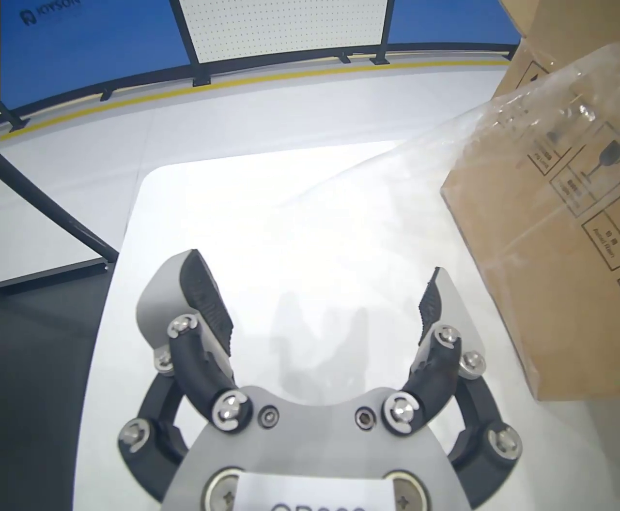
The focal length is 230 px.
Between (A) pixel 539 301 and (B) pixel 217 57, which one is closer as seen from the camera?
(A) pixel 539 301

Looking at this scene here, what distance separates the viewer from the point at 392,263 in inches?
9.39

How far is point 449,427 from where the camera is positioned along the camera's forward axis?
0.16 m

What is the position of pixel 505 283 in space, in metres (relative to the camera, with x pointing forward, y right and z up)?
(0.202, 0.170, -0.026)

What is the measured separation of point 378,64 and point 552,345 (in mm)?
2402

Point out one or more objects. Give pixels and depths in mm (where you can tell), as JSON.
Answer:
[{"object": "box", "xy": [547, 271], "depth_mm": 160}, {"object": "clear plastic film", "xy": [528, 116]}]

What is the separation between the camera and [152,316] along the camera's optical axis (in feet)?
0.27

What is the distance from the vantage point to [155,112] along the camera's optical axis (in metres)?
1.49

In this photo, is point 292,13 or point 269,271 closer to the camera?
point 269,271

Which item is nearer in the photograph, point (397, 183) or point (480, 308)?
point (480, 308)

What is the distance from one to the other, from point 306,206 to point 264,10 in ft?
6.66

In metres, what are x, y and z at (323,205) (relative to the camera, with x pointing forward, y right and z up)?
(0.278, 0.009, 0.060)

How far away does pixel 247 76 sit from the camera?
1.74m

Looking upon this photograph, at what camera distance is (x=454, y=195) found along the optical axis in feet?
0.86

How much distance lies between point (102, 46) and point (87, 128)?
21.85 inches

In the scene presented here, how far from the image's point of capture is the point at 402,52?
1914 mm

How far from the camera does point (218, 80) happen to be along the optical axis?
171.6cm

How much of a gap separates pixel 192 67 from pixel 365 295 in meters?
2.24
